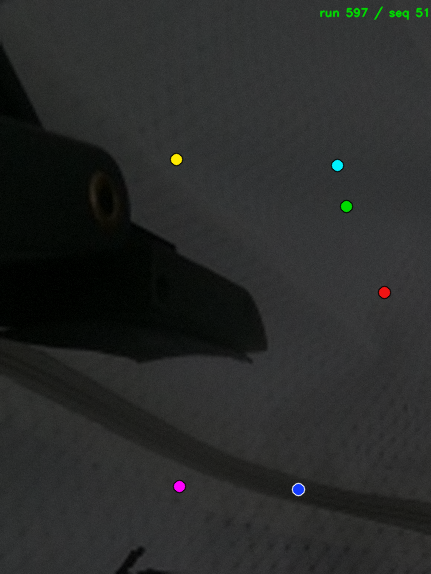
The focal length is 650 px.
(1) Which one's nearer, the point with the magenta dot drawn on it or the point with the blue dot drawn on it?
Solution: point with the magenta dot drawn on it
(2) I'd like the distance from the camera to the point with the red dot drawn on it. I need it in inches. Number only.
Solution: 10.7
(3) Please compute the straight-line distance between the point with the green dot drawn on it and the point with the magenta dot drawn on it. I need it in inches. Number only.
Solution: 5.1
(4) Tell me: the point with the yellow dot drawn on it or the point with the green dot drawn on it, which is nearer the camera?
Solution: point with the yellow dot drawn on it
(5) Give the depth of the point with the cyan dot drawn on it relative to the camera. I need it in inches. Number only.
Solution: 10.1
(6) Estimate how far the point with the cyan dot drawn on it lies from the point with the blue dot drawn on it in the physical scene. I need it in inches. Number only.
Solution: 4.9
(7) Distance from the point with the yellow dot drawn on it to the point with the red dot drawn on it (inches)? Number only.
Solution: 4.6
